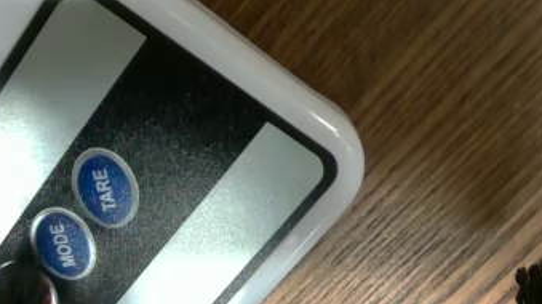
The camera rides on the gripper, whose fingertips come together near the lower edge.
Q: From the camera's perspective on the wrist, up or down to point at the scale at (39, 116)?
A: Up
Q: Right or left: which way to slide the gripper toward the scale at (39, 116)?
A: Left
